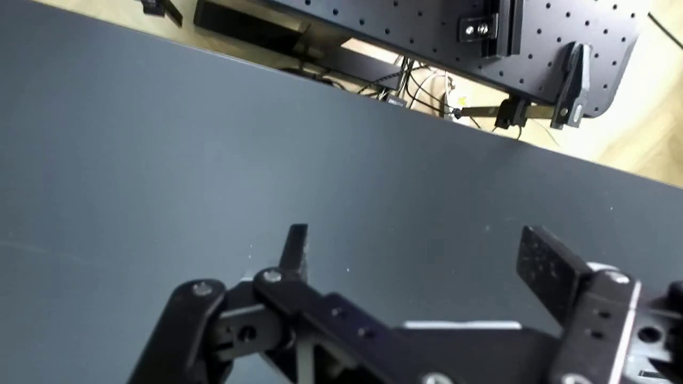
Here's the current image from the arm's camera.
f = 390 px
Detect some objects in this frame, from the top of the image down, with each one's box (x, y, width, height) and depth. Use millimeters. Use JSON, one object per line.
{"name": "black perforated metal board", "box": [265, 0, 384, 117], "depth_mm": 480}
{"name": "black metal bracket", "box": [458, 0, 66, 58], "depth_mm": 466}
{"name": "black metal bracket", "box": [551, 42, 40, 87], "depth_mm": 512}

